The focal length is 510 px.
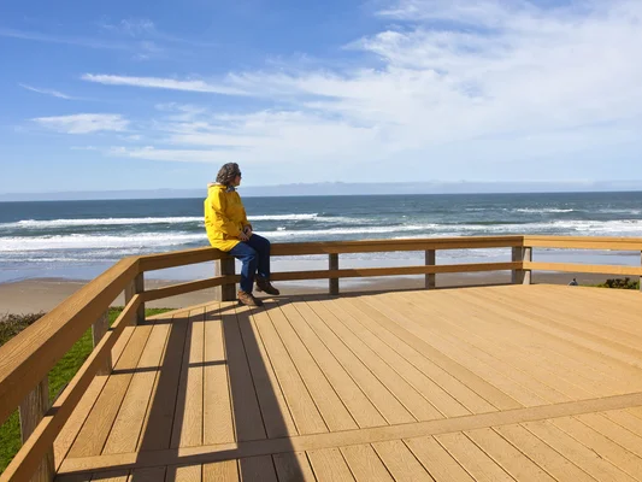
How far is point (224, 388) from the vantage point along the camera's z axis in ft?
10.2

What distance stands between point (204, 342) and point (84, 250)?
21080mm

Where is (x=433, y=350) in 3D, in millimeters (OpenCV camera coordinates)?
(832, 811, 3834)

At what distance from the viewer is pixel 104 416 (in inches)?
109

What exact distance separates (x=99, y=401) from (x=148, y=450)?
77cm

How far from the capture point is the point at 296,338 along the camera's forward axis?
423cm

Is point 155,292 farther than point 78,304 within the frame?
Yes

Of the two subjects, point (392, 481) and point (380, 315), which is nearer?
point (392, 481)

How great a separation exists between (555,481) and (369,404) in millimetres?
1026

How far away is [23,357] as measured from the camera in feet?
5.25

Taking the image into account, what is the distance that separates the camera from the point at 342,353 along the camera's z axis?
3.80 m

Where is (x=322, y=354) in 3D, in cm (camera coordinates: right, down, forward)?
(1, 84, 377)

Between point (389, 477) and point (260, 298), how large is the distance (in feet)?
12.5

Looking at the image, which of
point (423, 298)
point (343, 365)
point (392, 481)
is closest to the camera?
point (392, 481)

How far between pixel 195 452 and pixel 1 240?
31.0 meters

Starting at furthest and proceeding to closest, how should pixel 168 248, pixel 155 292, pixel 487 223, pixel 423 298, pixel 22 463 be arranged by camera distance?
pixel 487 223 → pixel 168 248 → pixel 423 298 → pixel 155 292 → pixel 22 463

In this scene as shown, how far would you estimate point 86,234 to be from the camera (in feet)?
102

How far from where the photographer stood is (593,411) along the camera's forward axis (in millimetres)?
2753

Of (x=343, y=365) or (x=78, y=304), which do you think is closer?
(x=78, y=304)

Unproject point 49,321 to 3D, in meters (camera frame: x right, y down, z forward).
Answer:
(-1.12, 0.33, 2.10)

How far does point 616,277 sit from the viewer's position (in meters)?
12.1

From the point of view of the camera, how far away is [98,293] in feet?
8.92

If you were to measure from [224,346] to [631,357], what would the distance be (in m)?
2.93
